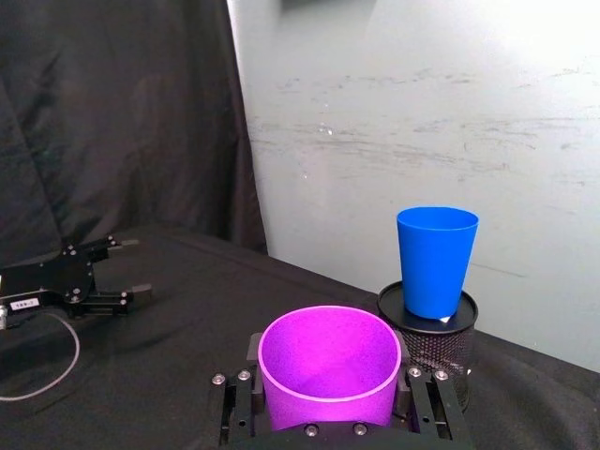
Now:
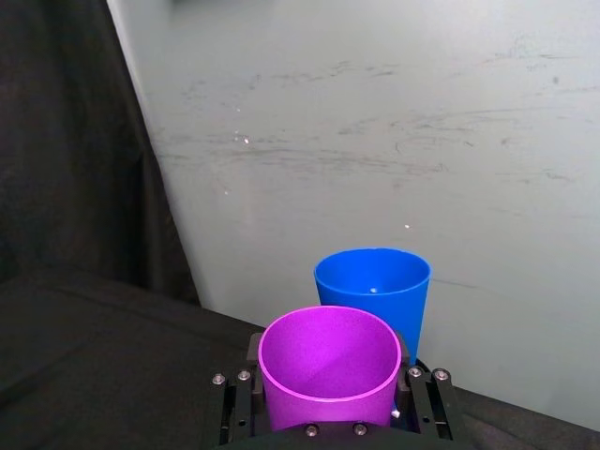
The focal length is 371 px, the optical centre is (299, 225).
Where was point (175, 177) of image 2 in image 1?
[262, 160]
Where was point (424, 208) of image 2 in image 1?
[484, 202]
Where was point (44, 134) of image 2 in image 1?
[169, 114]
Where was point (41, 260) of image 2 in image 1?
[154, 215]
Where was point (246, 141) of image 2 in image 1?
[329, 132]
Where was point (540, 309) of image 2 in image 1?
[585, 302]
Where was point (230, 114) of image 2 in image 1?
[318, 108]
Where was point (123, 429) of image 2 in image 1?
[234, 329]
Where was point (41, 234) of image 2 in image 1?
[157, 195]
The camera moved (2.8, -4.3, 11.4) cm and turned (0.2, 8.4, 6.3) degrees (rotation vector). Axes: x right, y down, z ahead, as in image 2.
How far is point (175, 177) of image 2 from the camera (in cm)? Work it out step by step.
Same point in image 1: (262, 160)
Lens distortion: small
With the camera's turn undone = (262, 160) rotated by (-0.2, -8.4, -6.3) degrees = (199, 167)
Shift in x = 199 − 175 = 24 px
Pixels from centre = 199 − 299 = -100 px
Depth = (focal length × move right − pixels from centre × move ahead) / shift = (371 × 2.8 − (-100) × 11.4) / 24 = (1038.8 − (-1140)) / 24 = 2178.8 / 24 = 90.8 cm
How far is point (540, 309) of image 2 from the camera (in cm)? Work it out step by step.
Same point in image 1: (585, 302)
Lens distortion: small
With the camera's turn undone = (585, 302) rotated by (-0.2, -8.4, -6.3) degrees = (513, 270)
Shift in y = 270 − 309 = -39 px
Pixels from centre = 270 − 225 = 45 px
Depth = (focal length × move down − pixels from centre × move ahead) / shift = (371 × (-4.3) − 45 × 11.4) / (-39) = (-1595.3 − 513) / (-39) = -2108.3 / (-39) = 54.1 cm
